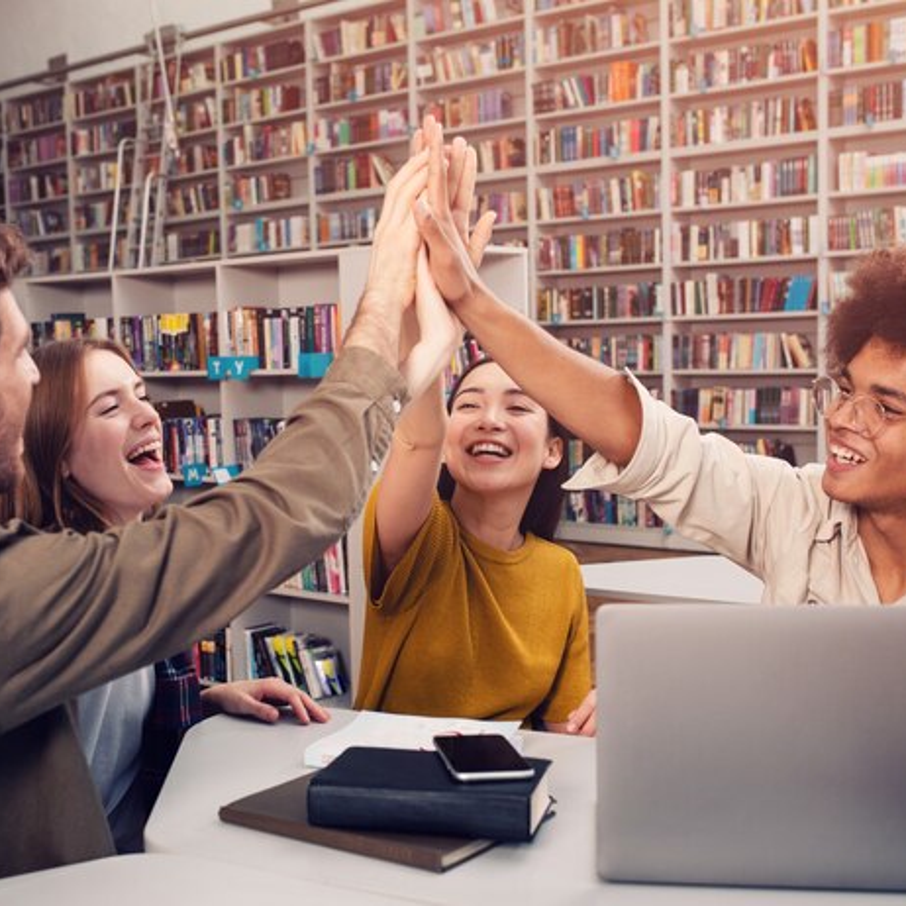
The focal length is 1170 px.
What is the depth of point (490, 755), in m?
1.192
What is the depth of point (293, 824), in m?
1.136
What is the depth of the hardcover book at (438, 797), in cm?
113.1
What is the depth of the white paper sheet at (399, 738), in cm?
148.8
